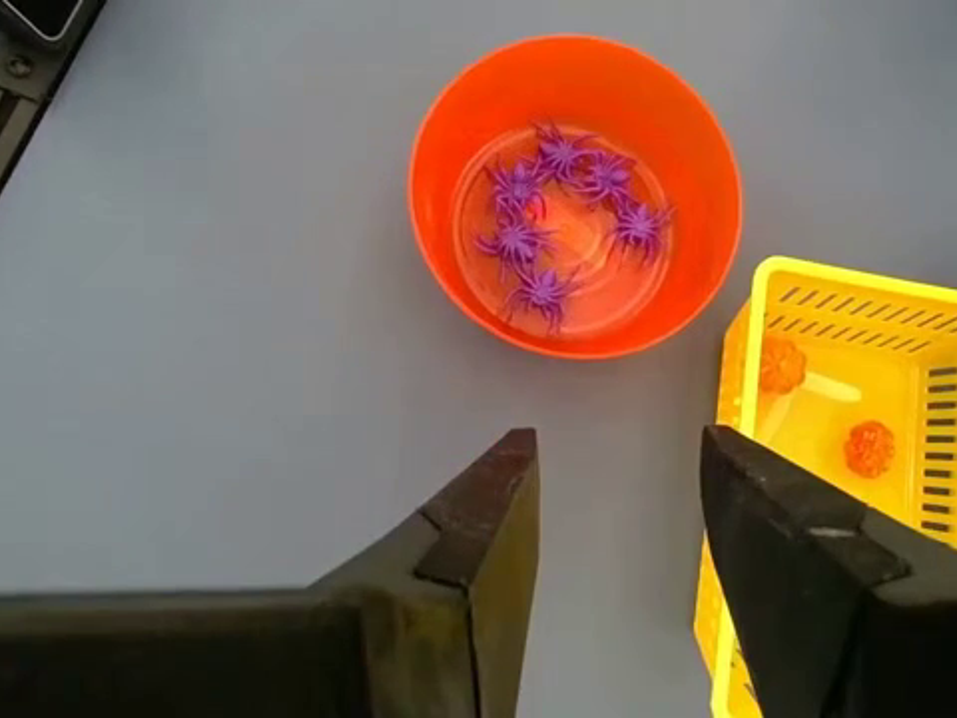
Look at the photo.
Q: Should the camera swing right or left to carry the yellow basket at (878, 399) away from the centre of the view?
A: left
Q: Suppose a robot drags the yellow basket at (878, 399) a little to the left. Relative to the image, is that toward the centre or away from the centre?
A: toward the centre
